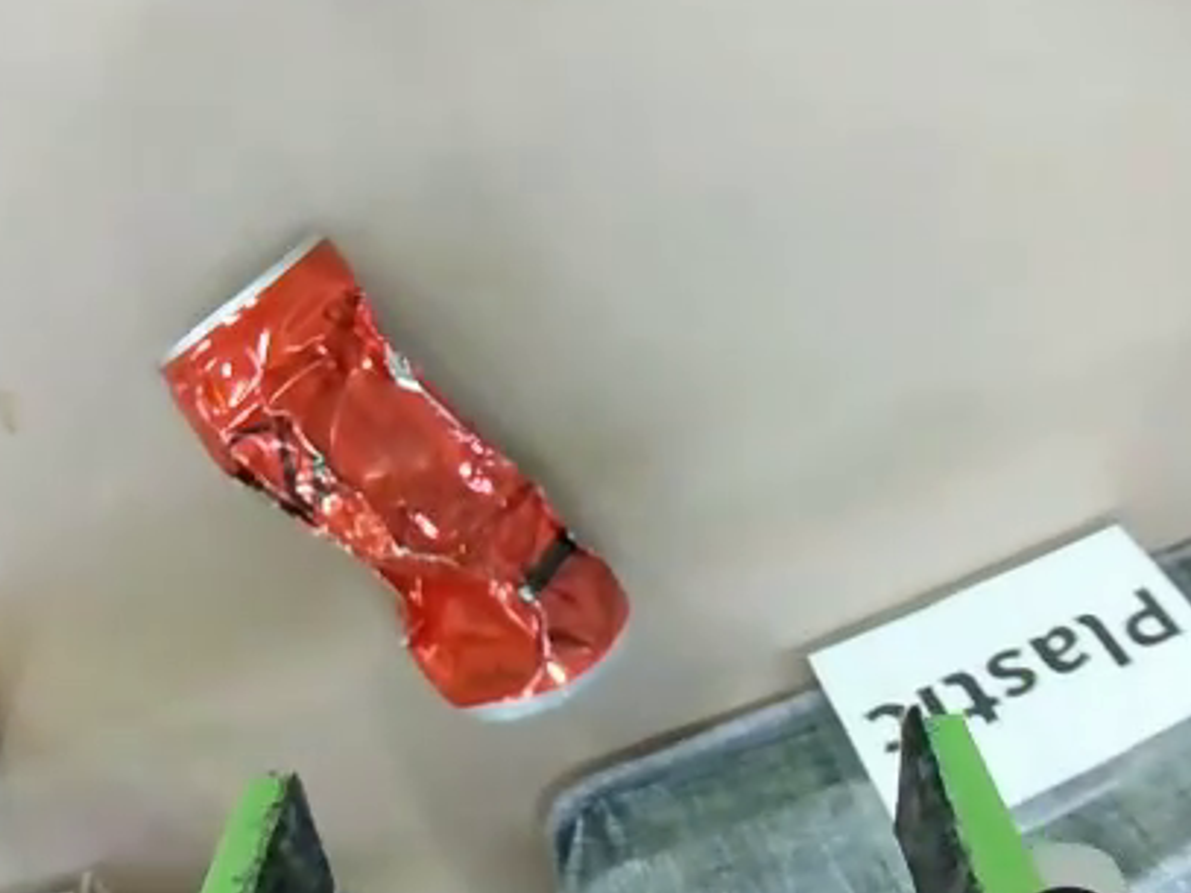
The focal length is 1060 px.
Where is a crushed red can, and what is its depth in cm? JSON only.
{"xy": [288, 379], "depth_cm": 22.0}
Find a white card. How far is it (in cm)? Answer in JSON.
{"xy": [1075, 651], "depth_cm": 27.5}
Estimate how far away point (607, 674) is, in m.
0.303
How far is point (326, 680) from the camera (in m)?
0.293
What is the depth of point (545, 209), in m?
0.261
